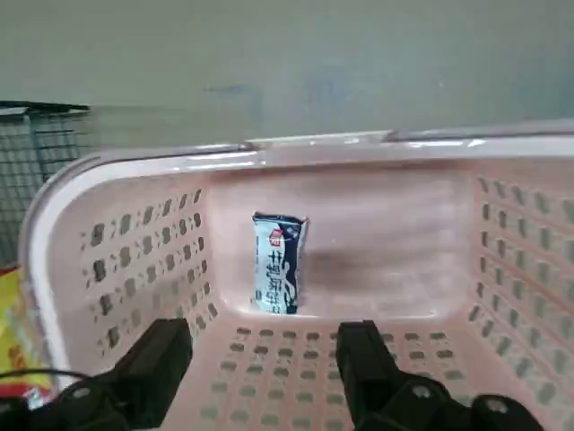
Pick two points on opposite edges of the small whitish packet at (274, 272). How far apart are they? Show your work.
Real span ≈ 8.9 cm
Edge pixels: (270, 312), (280, 215)
Apparent span = √((280 - 270)² + (312 - 215)²) = 98 px
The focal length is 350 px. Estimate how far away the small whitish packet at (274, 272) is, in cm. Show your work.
Distance from the camera = focal length × real span / apparent span = 350 × 8.9 / 98 = 31.8 cm
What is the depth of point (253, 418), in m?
0.24
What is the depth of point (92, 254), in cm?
19.2
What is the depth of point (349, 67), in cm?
28.3
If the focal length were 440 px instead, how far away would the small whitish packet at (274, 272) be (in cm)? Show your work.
Distance from the camera = focal length × real span / apparent span = 440 × 8.9 / 98 = 40.0 cm
